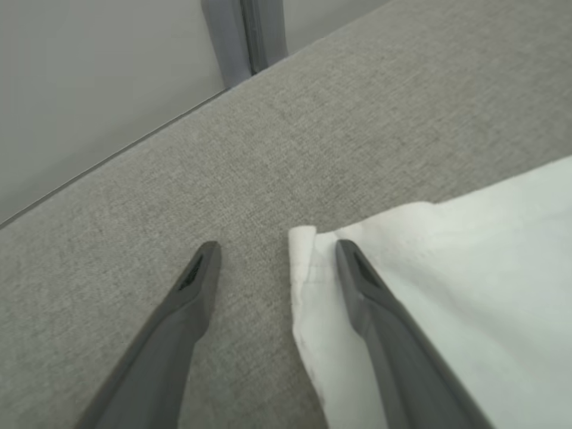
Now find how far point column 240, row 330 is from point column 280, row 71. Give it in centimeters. About 12.0cm.
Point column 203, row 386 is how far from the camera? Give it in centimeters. About 8.4cm.
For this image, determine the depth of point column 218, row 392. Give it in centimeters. About 8.4cm from the camera.
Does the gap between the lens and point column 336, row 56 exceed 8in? No.
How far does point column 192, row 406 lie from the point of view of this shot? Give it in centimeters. Estimated at 8.2cm.
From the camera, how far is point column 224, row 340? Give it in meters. It's 0.089m away.
